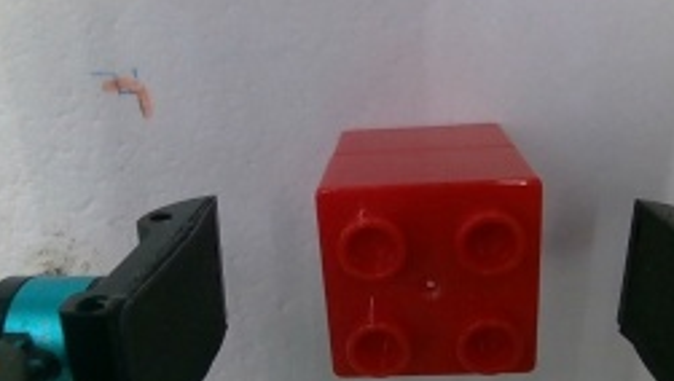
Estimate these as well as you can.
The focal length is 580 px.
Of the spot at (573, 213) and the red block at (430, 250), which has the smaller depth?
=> The red block at (430, 250).
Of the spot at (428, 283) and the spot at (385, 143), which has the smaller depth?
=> The spot at (428, 283).
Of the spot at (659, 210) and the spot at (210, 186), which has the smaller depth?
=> The spot at (659, 210).
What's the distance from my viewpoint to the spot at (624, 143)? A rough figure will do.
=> 5 inches.
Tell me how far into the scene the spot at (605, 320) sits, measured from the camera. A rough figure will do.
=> 5 inches.
